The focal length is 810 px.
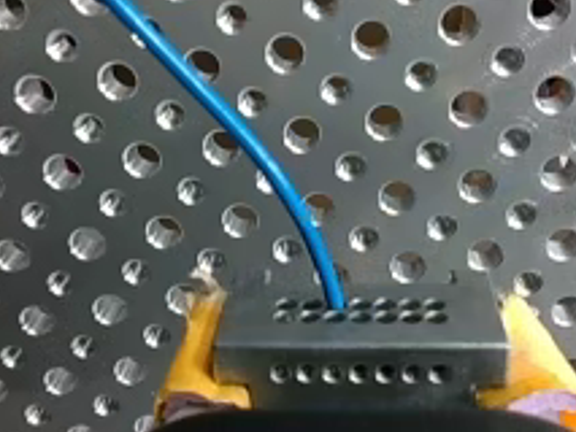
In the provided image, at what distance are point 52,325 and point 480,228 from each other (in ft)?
0.384

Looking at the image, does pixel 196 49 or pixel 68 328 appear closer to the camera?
pixel 196 49

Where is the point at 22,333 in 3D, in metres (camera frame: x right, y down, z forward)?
(-0.071, 0.032, 0.226)

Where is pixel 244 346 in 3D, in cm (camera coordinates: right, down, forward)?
(-0.6, 1.9, 11.9)

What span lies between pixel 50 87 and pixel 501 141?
110mm

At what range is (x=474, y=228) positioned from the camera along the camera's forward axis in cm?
20.3

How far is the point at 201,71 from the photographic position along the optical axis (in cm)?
19.9

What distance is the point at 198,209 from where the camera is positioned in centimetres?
20.7

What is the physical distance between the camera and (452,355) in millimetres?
116

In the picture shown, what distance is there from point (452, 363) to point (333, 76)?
0.309 ft

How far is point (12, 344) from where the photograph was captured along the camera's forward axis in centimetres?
22.8

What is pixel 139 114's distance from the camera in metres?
0.197

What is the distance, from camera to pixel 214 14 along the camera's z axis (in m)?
0.186

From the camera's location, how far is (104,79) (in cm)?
19.5

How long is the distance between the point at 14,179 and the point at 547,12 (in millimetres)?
134

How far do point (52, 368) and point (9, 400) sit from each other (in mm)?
18

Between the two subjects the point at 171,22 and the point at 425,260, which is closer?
the point at 171,22

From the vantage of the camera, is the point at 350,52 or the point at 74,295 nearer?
the point at 350,52

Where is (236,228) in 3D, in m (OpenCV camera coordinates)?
(-0.013, 0.003, 0.210)

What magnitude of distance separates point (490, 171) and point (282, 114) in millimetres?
53

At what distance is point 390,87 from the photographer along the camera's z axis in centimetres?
18.9
